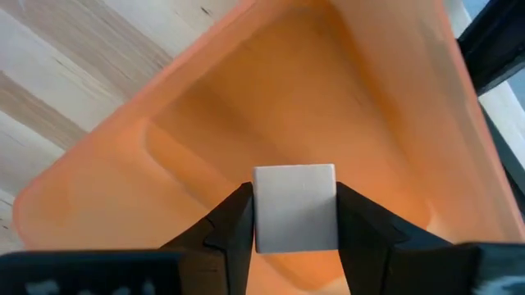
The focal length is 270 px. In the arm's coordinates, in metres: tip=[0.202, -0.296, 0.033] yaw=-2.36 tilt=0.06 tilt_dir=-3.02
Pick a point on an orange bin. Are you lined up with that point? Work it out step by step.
Orange bin: pixel (317, 81)
Where the gripper would land: (292, 193)
Gap right in the picture ≈ 0.016 m
Gap up in the picture ≈ 0.039 m
Picture right, in the arm's axes = (cos(yaw), sin(yaw)) = (cos(-2.36), sin(-2.36)) = (-0.710, -0.704)
Picture up, in the arm's axes = (-sin(yaw), cos(yaw)) = (0.704, -0.710)
Move = gap right × picture right + gap up × picture up = 0.016 × (-0.710, -0.704) + 0.039 × (0.704, -0.710) = (0.016, -0.039) m
New position = tip + move = (0.202, -0.296) + (0.016, -0.039) = (0.218, -0.335) m
Length of the move = √(0.016² + (-0.039)²) = 0.042 m
Lined up (within 0.02 m)? 0.042 ≥ 0.02, so no
